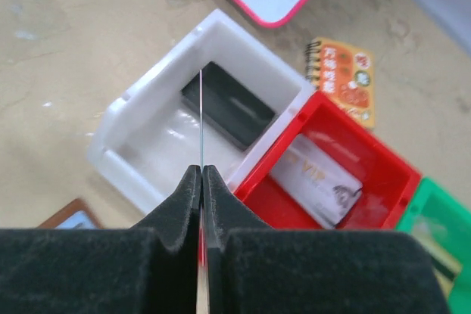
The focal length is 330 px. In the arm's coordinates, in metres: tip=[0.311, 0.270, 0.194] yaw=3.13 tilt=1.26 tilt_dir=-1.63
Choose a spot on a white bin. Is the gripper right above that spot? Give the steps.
White bin: at (157, 73)
Where the gripper would land: (175, 218)
Offset right in the picture ≈ -0.024 m
Offset up in the picture ≈ 0.111 m
Picture right, in the arm's axes = (cos(yaw), sin(yaw)) = (cos(3.13), sin(3.13)) = (-1.000, 0.012)
Picture up, in the arm's axes = (-sin(yaw), cos(yaw)) = (-0.012, -1.000)
Move = offset right * picture right + offset up * picture up = -0.024 * (-1.000, 0.012) + 0.111 * (-0.012, -1.000) = (0.023, -0.111) m
Target = tip + move = (0.311, 0.270) + (0.023, -0.111) = (0.334, 0.159) m
Distance to move = sqrt(0.023^2 + (-0.111)^2) = 0.113 m
Lined up (within 0.02 m)? 0.113 >= 0.02, so no
